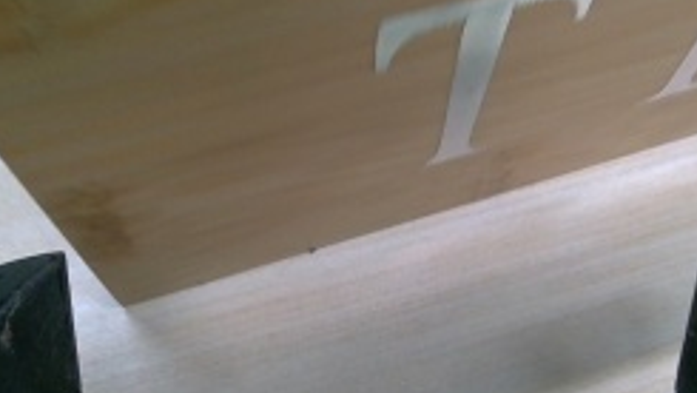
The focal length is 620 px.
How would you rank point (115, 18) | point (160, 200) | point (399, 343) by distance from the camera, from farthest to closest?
point (399, 343), point (160, 200), point (115, 18)

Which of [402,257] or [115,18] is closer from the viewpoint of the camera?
[115,18]

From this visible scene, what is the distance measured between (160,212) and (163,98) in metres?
0.023

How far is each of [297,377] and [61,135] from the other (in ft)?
0.188

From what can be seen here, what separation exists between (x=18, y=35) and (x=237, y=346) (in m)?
0.066

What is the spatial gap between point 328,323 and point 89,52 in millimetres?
65

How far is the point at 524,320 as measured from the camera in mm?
113

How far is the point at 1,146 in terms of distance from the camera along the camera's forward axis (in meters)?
0.070

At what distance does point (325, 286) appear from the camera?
116 mm

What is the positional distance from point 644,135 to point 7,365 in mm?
119

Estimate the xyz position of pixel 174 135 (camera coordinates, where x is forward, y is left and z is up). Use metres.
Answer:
(0.079, 0.022, 0.008)

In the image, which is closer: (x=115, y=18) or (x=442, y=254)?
(x=115, y=18)

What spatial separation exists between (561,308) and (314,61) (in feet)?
0.223

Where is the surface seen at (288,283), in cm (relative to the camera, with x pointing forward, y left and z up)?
(11.6, 1.1, -1.7)

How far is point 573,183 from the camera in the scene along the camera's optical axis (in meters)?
0.129

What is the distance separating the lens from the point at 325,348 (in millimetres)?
109

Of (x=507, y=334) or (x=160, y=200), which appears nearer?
(x=160, y=200)

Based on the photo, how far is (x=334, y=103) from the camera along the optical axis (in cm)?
8.5

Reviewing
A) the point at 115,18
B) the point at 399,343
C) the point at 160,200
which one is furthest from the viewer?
the point at 399,343

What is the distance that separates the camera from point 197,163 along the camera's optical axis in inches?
3.35

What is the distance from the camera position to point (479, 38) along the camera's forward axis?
8.4cm

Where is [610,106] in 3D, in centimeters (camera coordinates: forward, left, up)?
(11.2, -4.6, 1.6)

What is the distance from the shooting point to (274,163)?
0.300 feet
